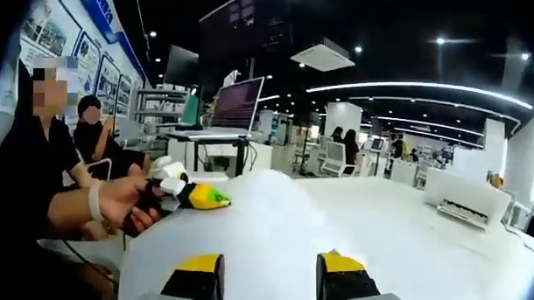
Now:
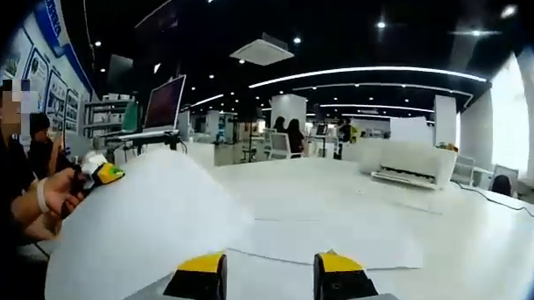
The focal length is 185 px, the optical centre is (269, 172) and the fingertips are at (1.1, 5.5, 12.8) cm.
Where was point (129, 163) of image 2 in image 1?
[218, 178]
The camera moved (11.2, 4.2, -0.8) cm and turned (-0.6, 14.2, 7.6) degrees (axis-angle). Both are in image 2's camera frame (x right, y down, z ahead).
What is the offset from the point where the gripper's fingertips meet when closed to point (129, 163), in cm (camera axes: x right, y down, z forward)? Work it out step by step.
Same point in image 1: (218, 178)
Lens distortion: too large to triangulate
Depth ≈ 23.5 cm
Right of the camera ≈ -22.3 cm
Down from the camera ≈ -1.3 cm
From the fingertips = (right, down, depth) - fingertips = (-22.3, -1.3, 23.5) - (1.1, 5.5, 12.8) = (-23.4, -6.8, 10.7) cm
Would closing now pinch that exact spot? no
